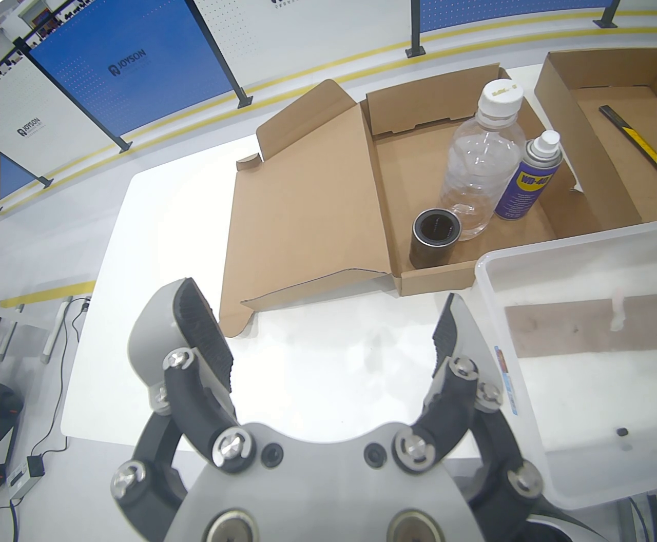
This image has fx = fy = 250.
Please give distance of the blue spray can at pixel 527,180 from the black cylindrical bearing at pixel 432,245. I need it in inches. A rough figure will do. Use a full sentence. A string stretched from the blue spray can at pixel 527,180 to the black cylindrical bearing at pixel 432,245 would measure 5 inches.
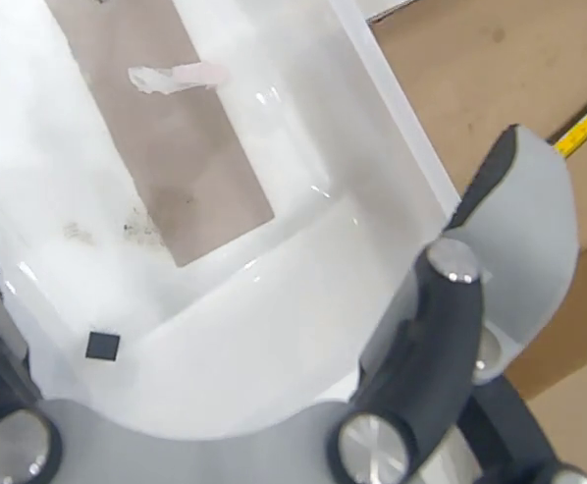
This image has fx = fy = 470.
Please give distance of the flat brown strip at pixel 135,70 from pixel 443,151. I need it in inches. A rough figure will do. Use a full sentence. A string stretched from the flat brown strip at pixel 135,70 to pixel 443,151 would measure 7 inches.
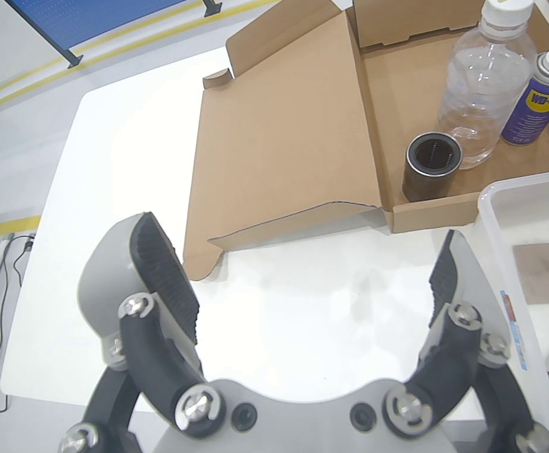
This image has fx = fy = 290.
Please give distance of pixel 490,323 from the bottle at pixel 485,93. I need it in inches. A rough figure will do. Use a full sentence. A string stretched from pixel 490,323 to the bottle at pixel 485,93 would measure 8 inches.
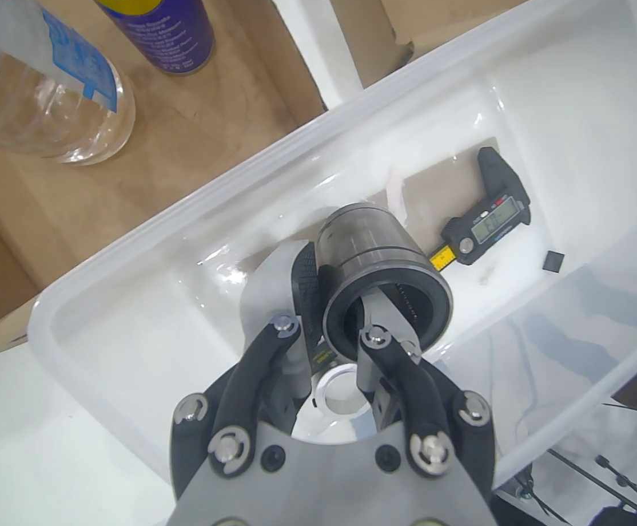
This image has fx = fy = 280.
Please give distance of pixel 186,204 from the steel linear bearing at pixel 370,248. I need it in inches. A rough figure will do. Use a full sentence. A string stretched from pixel 186,204 to the steel linear bearing at pixel 370,248 would measure 3 inches.
